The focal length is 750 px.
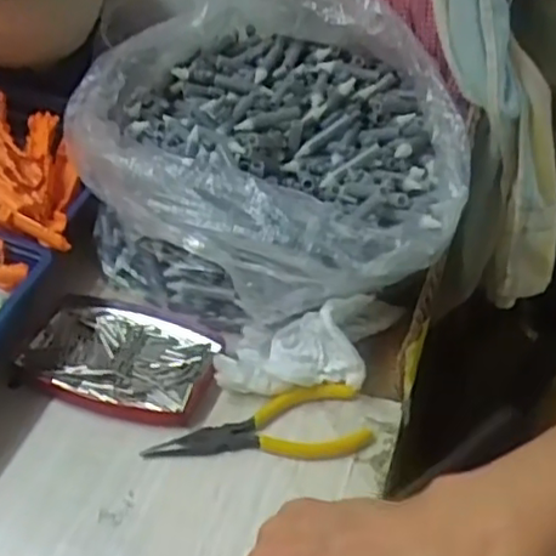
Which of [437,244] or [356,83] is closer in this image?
[437,244]

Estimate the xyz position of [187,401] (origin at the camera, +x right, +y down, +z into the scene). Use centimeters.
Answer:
(-5.4, 7.4, 44.9)

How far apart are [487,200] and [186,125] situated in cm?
22.6

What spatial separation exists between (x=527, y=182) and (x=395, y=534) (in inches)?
11.79

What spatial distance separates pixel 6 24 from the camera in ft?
1.932

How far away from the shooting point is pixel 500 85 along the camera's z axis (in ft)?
1.541

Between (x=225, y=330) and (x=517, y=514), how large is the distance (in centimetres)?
25.9

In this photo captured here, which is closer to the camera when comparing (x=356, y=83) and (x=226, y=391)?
(x=226, y=391)

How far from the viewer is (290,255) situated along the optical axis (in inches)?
17.71

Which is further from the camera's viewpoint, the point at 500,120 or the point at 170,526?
the point at 500,120

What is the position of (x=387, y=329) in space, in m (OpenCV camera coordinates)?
(0.073, 0.034, 0.497)

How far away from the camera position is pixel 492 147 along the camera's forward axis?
49.4cm

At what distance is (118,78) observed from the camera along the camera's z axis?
525mm

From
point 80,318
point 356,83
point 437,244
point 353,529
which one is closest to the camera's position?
point 353,529

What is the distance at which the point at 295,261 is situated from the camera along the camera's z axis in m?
0.451

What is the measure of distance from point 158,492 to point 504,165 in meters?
0.307

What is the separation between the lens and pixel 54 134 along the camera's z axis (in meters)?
0.556

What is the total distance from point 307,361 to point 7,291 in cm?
19.2

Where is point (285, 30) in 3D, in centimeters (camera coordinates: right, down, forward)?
(0.6, -19.9, 59.7)

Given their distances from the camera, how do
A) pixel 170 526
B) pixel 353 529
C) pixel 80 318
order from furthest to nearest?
pixel 80 318, pixel 170 526, pixel 353 529

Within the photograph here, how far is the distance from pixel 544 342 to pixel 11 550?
41.9 centimetres

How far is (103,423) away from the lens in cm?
44.2

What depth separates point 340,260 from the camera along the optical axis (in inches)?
17.76
